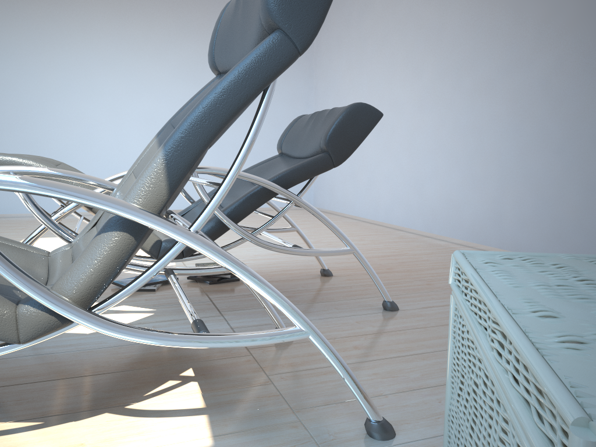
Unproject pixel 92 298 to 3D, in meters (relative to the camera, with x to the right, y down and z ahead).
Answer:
(-0.43, 0.16, 1.08)

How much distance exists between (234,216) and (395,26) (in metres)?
3.81

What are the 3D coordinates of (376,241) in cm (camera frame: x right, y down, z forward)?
(68, 16, 448)

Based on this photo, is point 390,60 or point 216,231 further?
point 390,60

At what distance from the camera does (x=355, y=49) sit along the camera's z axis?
6.04 meters

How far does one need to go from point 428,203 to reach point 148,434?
3.87 metres

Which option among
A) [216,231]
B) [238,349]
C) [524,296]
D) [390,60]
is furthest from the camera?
[390,60]

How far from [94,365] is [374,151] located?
442 centimetres

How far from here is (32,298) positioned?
1047mm

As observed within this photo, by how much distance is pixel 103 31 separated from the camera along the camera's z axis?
6262 mm

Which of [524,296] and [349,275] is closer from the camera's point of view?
[524,296]

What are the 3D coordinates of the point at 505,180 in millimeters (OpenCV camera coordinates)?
(1540, -318, 3831)

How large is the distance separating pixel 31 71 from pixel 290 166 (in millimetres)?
4958

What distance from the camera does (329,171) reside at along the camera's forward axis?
22.5ft

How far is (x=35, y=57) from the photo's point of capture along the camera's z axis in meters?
6.05

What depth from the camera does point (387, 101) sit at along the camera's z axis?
17.7ft

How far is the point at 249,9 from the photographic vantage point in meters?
1.37

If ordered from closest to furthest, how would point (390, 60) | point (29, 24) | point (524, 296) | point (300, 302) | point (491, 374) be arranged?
point (491, 374)
point (524, 296)
point (300, 302)
point (390, 60)
point (29, 24)

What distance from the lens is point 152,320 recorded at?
2230mm

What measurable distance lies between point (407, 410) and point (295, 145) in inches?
62.2

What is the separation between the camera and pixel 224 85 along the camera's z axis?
3.66ft

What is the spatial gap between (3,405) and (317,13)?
135 centimetres

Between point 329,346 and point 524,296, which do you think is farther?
point 329,346
